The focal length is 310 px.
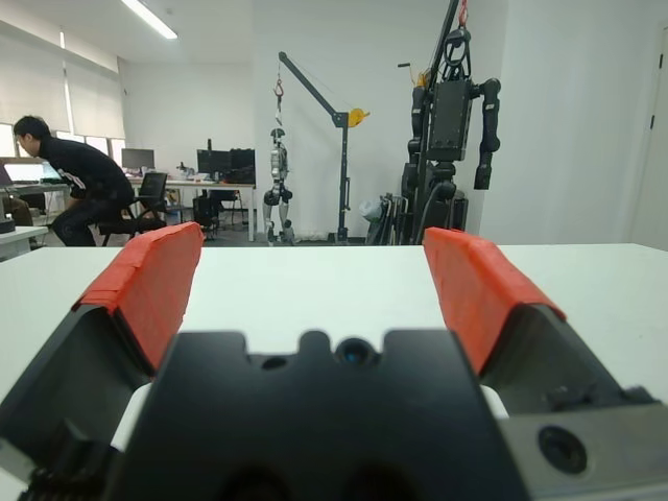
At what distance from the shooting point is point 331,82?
2.850 meters

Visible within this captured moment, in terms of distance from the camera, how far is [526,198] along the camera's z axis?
8.509ft

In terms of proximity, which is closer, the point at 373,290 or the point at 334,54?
the point at 373,290

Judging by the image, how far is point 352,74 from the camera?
9.252 feet

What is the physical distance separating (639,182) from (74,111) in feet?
18.432

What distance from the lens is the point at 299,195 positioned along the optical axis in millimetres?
3141

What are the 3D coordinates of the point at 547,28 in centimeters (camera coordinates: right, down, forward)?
(171.6, -172.0, 224.4)

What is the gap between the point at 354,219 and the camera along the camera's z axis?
3.146 metres

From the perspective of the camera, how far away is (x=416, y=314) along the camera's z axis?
359 millimetres

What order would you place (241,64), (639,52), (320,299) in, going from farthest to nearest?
1. (241,64)
2. (639,52)
3. (320,299)

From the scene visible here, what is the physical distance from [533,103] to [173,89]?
383.3 cm

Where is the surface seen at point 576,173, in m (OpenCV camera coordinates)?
(2.107, -0.713, 2.493)

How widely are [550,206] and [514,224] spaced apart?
30.5cm

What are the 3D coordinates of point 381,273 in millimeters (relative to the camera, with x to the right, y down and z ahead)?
(108, 18, 504)

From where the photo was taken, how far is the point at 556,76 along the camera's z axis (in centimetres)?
232.8

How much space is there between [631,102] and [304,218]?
9.175 feet

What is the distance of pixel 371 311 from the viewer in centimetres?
36.1

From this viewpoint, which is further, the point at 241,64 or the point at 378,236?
the point at 241,64

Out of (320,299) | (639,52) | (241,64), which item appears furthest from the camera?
(241,64)

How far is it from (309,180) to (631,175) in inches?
105.18

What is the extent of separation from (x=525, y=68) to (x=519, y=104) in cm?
25.5

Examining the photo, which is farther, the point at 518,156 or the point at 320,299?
the point at 518,156

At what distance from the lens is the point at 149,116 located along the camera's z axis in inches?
156.60
